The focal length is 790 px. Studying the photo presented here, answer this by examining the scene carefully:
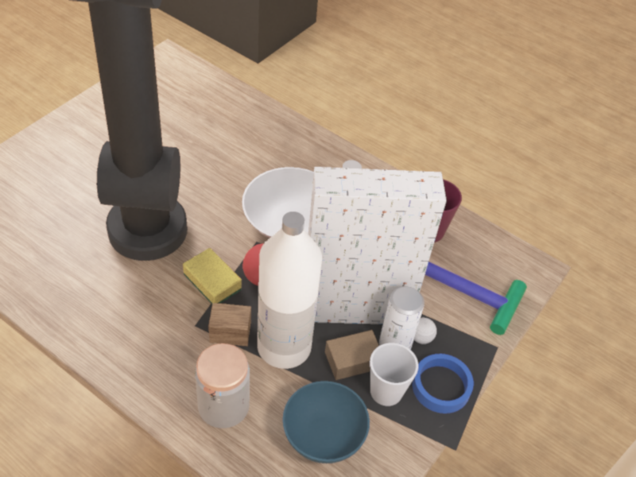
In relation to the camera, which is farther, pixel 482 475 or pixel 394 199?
pixel 482 475

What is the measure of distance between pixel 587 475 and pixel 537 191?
0.952 metres

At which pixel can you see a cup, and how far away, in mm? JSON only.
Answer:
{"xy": [391, 370], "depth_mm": 1240}

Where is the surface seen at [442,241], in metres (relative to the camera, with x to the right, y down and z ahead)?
(0.230, 0.005, 1.453)

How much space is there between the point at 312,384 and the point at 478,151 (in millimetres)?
1621

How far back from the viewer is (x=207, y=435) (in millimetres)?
1174

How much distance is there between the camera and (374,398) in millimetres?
1226

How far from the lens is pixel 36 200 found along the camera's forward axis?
1.445 meters

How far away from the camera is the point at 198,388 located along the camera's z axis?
3.675 ft

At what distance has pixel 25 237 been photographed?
1.389 m

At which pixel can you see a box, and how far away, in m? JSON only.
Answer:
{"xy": [371, 237], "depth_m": 1.148}

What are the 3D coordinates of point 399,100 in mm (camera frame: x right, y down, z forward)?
(287, -486, 2768)

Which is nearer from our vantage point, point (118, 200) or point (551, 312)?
point (118, 200)

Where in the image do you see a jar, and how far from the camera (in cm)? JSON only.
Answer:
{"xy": [222, 385], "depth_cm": 108.9}

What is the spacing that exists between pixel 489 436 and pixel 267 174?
941mm

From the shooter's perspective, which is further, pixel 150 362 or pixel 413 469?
pixel 150 362

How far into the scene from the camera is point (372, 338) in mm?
1263

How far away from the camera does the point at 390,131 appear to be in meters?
2.660

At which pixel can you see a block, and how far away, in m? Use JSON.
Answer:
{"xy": [230, 324], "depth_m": 1.244}

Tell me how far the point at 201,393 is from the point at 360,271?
0.301 metres

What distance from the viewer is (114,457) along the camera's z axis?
6.089 ft
